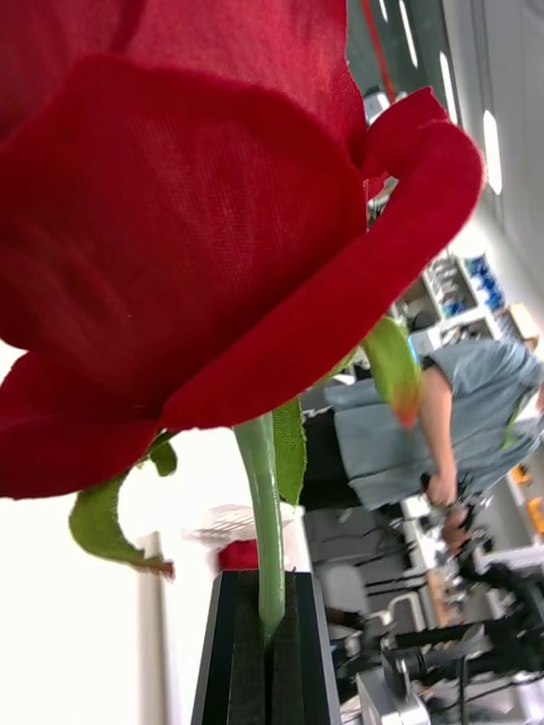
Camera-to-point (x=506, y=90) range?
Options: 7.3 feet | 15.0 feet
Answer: 15.0 feet
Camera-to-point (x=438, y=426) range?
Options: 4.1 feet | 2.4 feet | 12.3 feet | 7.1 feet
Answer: 4.1 feet
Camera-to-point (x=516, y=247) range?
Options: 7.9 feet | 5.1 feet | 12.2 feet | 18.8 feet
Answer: 18.8 feet
